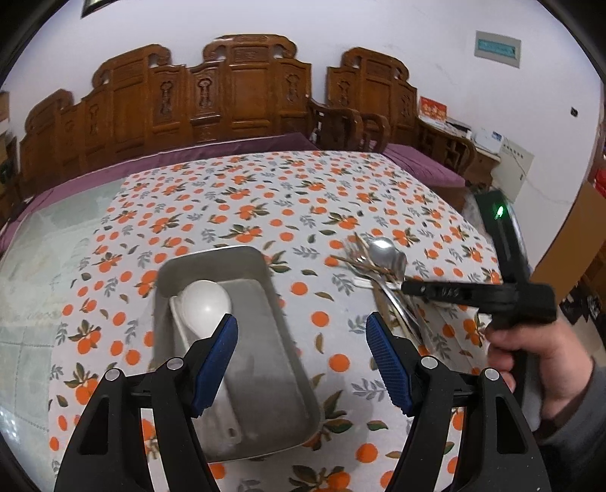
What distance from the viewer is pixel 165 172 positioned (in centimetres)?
52.8

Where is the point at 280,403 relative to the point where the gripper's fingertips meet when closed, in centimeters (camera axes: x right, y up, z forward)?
(-2.1, -10.2, 5.6)

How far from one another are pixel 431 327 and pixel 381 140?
0.79m

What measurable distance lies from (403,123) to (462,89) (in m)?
0.84

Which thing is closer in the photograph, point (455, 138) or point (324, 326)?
point (324, 326)

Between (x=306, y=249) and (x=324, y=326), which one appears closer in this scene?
(x=324, y=326)

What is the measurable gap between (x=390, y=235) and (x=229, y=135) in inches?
42.87

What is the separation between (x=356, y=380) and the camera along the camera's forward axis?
8.20 inches

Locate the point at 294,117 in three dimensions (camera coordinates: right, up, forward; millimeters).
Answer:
(-47, 792, 1150)

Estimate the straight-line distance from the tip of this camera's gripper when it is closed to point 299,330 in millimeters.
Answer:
125

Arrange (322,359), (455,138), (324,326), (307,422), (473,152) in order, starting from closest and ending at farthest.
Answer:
1. (307,422)
2. (322,359)
3. (324,326)
4. (473,152)
5. (455,138)

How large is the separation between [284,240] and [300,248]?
0.093ft

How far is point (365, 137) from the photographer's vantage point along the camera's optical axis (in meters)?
0.90

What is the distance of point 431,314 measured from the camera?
0.897 ft

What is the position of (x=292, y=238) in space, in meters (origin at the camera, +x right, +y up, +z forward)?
(-0.016, 0.029, 0.358)

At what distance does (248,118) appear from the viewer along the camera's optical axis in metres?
1.08

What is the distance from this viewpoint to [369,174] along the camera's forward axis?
590 millimetres

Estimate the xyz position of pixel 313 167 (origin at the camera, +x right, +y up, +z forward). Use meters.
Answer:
(0.028, 0.240, 0.584)

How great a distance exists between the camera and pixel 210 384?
0.08 metres

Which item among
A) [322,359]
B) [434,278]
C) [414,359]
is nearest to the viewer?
[414,359]

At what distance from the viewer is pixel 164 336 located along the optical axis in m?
0.19

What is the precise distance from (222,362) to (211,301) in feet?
0.50

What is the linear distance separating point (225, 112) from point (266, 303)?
1.19 meters

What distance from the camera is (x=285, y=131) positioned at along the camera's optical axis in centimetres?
117.1

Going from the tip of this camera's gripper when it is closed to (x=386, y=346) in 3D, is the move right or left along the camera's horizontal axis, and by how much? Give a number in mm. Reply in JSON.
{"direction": "right", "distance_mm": 37}

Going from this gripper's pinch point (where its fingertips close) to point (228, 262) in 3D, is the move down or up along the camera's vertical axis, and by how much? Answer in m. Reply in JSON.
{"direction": "up", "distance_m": 0.029}

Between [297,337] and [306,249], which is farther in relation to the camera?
[306,249]
